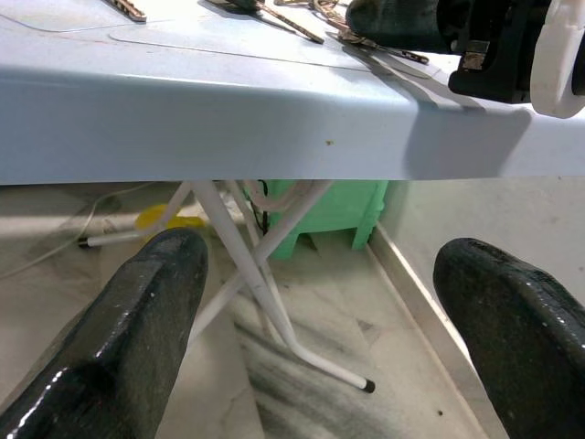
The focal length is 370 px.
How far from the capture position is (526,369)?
68 millimetres

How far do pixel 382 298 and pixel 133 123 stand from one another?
1.01 m

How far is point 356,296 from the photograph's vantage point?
3.398 feet

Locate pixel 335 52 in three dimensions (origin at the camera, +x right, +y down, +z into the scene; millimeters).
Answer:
(20, -87, 192)

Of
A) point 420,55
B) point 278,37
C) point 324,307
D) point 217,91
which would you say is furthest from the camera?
point 324,307

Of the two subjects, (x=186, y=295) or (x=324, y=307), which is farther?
(x=324, y=307)

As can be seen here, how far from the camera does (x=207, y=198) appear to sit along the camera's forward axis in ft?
1.41

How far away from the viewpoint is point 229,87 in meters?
0.13

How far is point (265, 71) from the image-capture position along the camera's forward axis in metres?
0.15

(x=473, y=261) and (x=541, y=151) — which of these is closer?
(x=473, y=261)

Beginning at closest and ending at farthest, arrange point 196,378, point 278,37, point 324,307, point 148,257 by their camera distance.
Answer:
point 148,257 → point 278,37 → point 196,378 → point 324,307

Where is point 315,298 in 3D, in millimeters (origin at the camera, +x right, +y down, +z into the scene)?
(50, 210, 995)

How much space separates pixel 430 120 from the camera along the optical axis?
170mm

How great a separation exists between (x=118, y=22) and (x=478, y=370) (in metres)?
0.18

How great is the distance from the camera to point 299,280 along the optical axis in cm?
102.9

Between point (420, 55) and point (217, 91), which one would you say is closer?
point (217, 91)

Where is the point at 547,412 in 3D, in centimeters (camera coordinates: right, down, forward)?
(4.3, 3.3, 6.3)

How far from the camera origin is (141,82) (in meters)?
0.12

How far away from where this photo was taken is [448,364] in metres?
0.92

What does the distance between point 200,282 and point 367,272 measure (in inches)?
41.64

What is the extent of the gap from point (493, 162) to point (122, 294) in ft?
0.67

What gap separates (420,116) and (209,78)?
0.09 m

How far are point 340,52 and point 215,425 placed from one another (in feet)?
2.53
